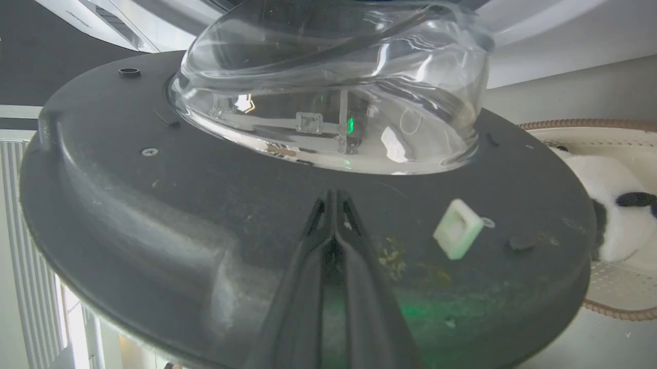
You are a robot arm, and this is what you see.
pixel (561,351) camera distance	458 millimetres
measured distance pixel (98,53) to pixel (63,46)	44 millimetres
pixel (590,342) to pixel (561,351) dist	68 millimetres
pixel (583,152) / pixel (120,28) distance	718 millimetres
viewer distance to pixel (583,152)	383 millimetres
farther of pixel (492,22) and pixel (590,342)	pixel (590,342)
